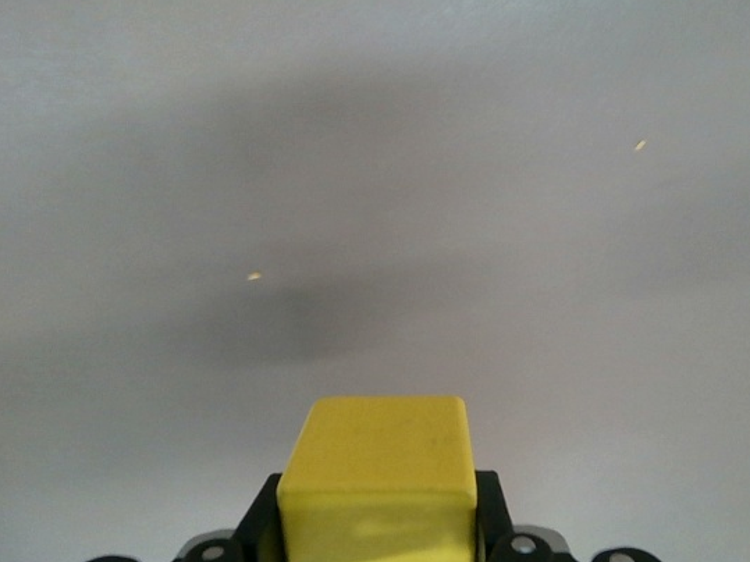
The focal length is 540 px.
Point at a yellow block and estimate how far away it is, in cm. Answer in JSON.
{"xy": [379, 483], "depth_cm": 13.4}
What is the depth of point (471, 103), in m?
0.29
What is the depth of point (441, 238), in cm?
33.1
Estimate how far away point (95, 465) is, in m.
0.42
